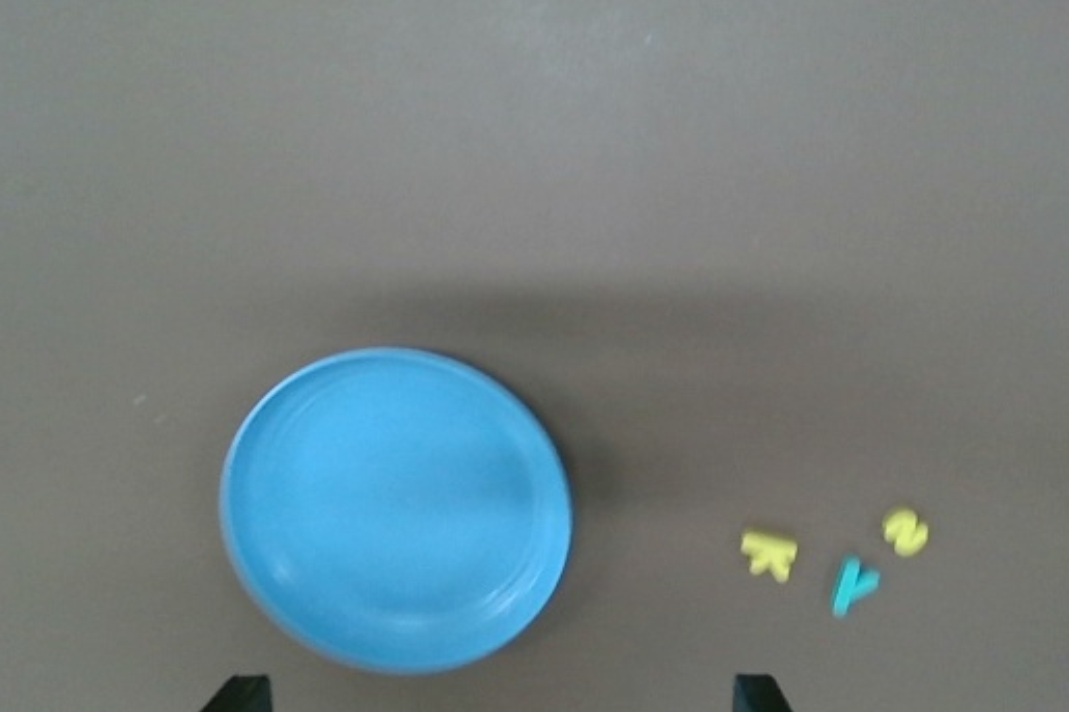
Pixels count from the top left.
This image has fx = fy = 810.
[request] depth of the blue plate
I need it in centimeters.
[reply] 47.6 centimetres.
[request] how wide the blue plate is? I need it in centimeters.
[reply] 19.8 centimetres.
